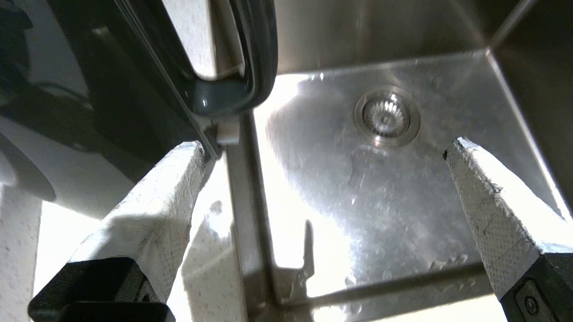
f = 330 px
Query: How far does the camera sit from the surface at (294, 158)? Tell me briefly.
Result: The depth is 0.517 m.
Query: Where along the depth axis is the surface at (418, 225), counting from the camera? Tell me briefly.
Result: 0.483 m, roughly.
Query: Give the depth of the surface at (229, 227) relative to the camera. Tell me briefly.
Result: Looks like 0.266 m.
